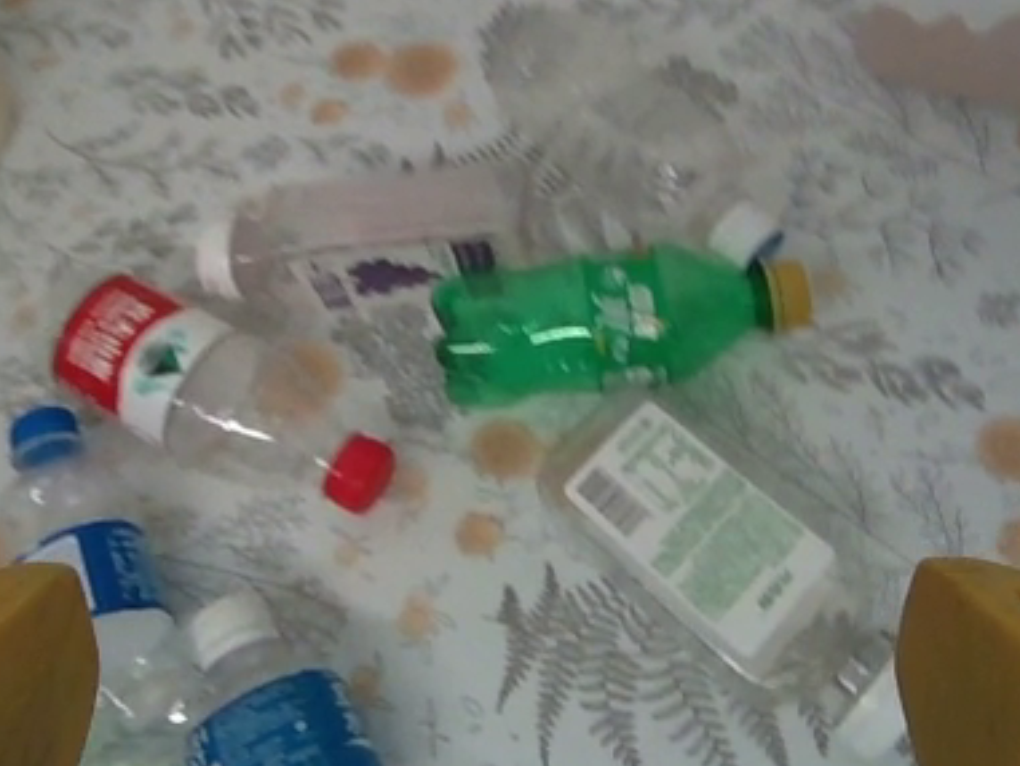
Query: What's the green bottle at 609,320's width? No need to be exact. Spell it out.
Result: Five centimetres.
Query: Longest visible extent of the green bottle at 609,320? No need to be exact. Spell it out.
Result: Fourteen centimetres.
